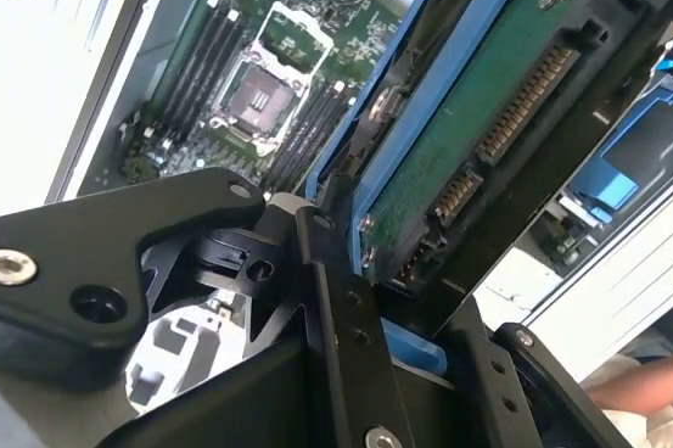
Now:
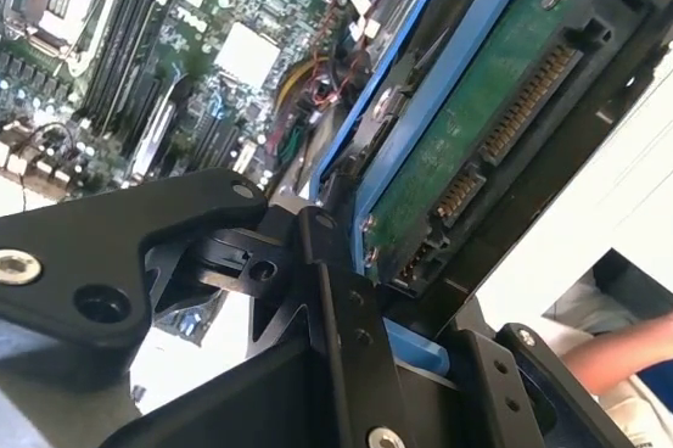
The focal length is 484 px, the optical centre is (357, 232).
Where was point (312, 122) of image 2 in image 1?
hidden
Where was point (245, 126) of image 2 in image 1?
hidden
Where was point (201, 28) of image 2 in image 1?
hidden
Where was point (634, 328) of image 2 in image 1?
out of view
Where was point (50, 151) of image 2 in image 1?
hidden
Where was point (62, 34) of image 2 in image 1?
[258, 124]
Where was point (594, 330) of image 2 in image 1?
[635, 355]
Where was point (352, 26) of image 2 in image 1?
hidden
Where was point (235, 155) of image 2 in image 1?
hidden
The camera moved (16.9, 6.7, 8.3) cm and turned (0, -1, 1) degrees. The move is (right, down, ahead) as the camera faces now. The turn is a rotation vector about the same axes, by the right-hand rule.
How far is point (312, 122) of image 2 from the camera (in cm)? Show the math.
In image 1: hidden, so can't triangulate
Depth ≈ 46.2 cm
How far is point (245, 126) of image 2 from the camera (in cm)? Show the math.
In image 1: hidden, so can't triangulate
Depth ≈ 48.0 cm
